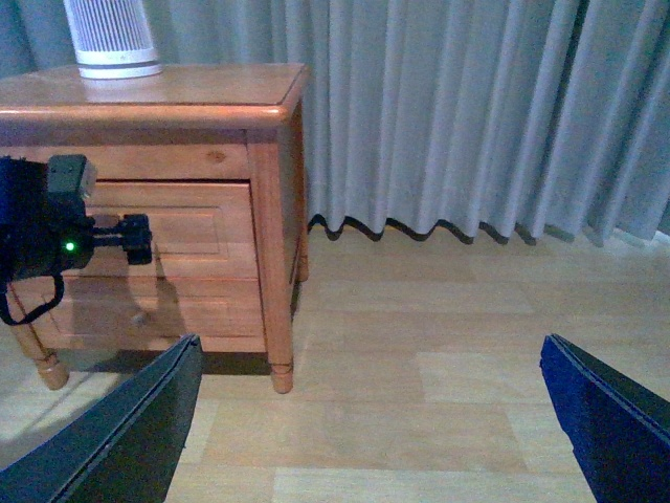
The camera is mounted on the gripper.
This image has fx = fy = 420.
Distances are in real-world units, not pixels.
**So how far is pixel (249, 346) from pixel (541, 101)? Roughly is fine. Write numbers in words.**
Thirty-six inches

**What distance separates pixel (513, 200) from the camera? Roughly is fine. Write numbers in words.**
Forty-seven inches

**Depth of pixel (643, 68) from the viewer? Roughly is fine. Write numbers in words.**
Thirty-nine inches

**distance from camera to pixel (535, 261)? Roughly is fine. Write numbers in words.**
Forty-five inches

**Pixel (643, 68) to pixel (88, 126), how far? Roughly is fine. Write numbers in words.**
Forty-six inches

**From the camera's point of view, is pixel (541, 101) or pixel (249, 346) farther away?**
Pixel (541, 101)

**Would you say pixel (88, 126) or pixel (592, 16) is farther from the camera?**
Pixel (592, 16)

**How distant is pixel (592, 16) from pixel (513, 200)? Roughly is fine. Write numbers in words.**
Eighteen inches

